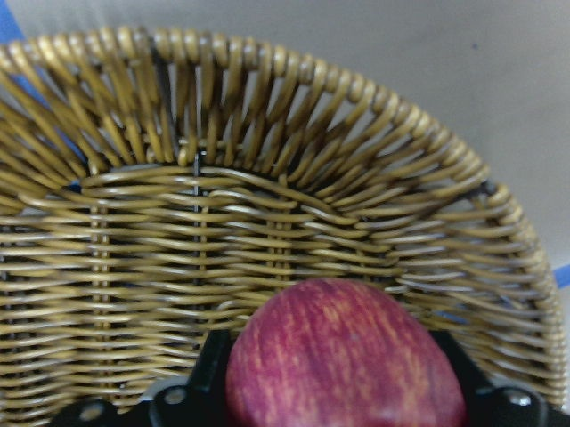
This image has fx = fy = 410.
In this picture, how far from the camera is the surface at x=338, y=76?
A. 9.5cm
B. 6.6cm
A

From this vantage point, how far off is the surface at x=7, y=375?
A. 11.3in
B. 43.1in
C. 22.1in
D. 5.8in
D

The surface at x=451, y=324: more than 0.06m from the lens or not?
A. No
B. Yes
B

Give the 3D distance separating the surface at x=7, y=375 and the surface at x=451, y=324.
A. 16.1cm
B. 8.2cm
A

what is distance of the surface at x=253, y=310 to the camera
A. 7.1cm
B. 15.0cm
B

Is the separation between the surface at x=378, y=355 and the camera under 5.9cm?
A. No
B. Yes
A

